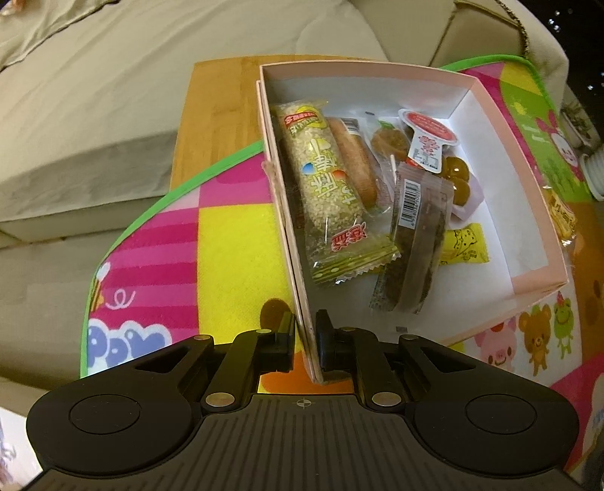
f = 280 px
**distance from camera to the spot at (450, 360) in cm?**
7.7

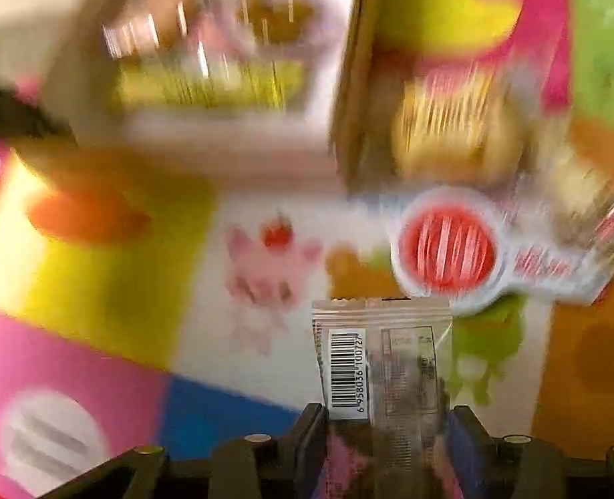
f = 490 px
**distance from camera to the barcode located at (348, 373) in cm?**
12.2

